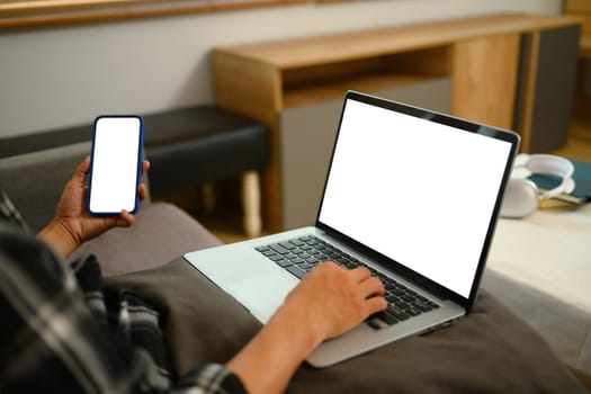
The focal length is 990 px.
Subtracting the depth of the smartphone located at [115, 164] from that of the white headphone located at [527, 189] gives 0.24 meters.
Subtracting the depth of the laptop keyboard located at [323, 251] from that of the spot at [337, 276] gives -0.20 meters.
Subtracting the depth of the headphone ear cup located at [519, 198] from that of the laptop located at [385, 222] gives -0.33 meters.
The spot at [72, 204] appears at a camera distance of 1.44 meters.
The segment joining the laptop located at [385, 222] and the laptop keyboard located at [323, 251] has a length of 0.11 meters.
